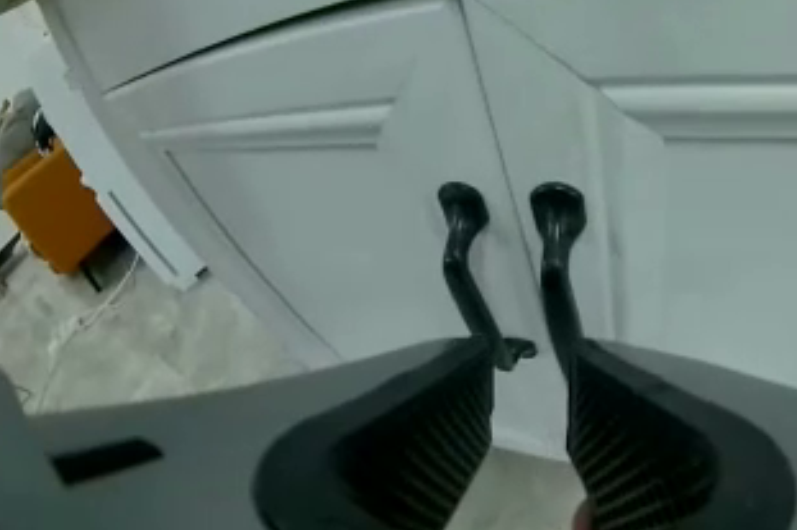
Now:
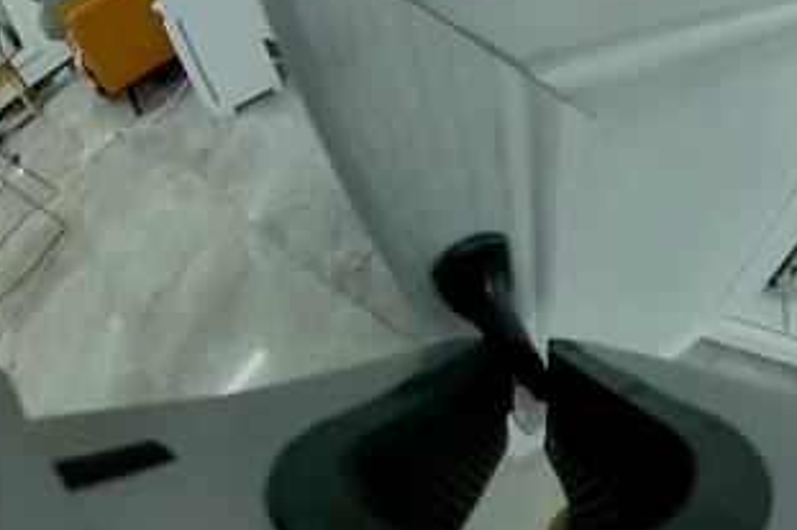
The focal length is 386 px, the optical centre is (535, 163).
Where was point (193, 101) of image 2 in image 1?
[149, 274]
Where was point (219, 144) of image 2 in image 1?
[187, 323]
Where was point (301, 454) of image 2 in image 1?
on the gripper
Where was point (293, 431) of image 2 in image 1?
on the gripper
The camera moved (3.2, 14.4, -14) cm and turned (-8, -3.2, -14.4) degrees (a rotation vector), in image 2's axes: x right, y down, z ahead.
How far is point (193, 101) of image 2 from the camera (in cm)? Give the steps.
Match in image 1: (149, 274)
Lens distortion: too large to triangulate
Depth by eye ~ 130.3 cm
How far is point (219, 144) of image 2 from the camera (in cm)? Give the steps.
Match in image 1: (187, 323)
Lens distortion: too large to triangulate
Depth by eye ~ 107.5 cm
